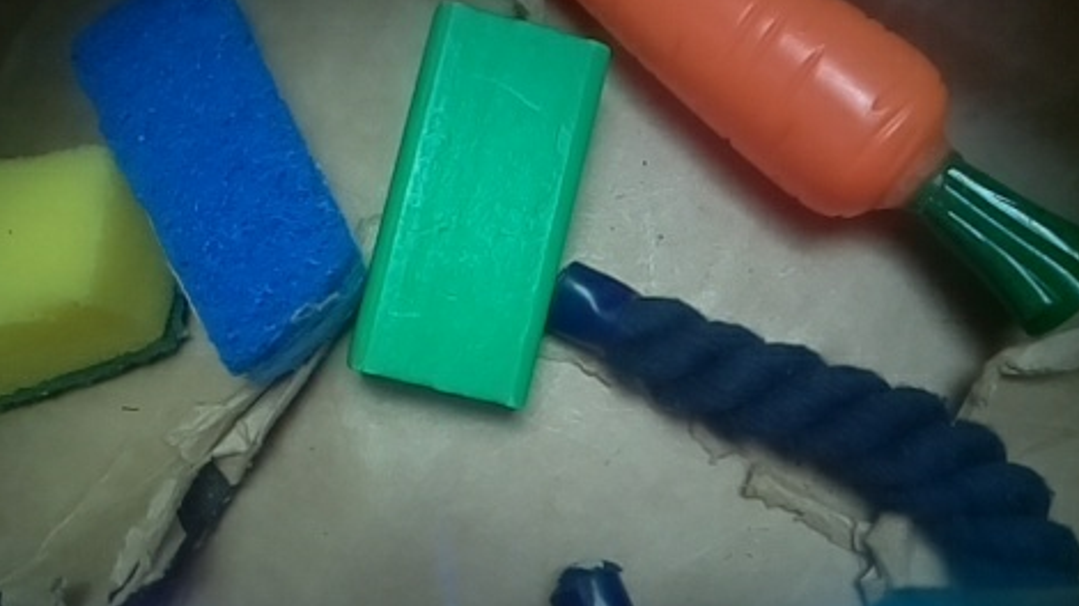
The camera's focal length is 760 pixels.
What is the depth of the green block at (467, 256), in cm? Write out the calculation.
True size ≈ 6.2 cm
Endpoints: (434, 391), (526, 21)
Size in pixels = √((526 − 434)² + (391 − 21)²) = 381 px
Depth = focal length × true size / size in pixels = 760 × 6.2 / 381 = 12.4 cm
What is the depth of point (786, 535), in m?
0.13
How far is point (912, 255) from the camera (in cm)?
13.6
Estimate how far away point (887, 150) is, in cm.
11.0
